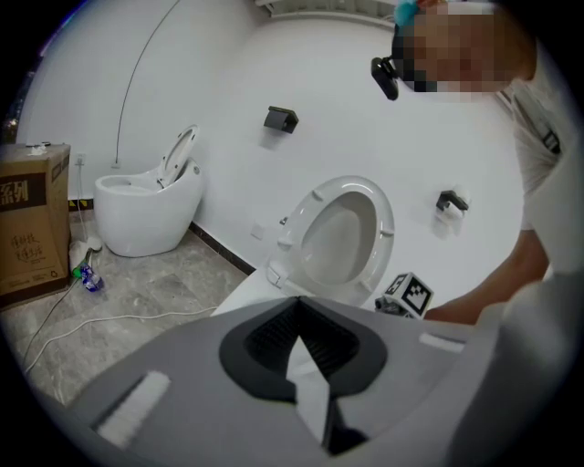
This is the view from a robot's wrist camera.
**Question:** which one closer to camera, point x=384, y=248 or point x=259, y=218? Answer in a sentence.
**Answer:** Point x=384, y=248 is nearer the lens.

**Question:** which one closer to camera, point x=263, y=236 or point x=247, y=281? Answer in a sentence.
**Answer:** Point x=247, y=281 is nearer the lens.

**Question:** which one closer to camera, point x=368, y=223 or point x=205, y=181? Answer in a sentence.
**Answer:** Point x=368, y=223 is nearer the lens.

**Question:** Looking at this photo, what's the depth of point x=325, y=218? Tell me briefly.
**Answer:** About 46.2cm.

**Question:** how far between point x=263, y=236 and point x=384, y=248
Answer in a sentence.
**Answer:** It comes to 70.2cm.

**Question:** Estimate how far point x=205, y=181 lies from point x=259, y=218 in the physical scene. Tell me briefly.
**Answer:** Roughly 60.0cm.

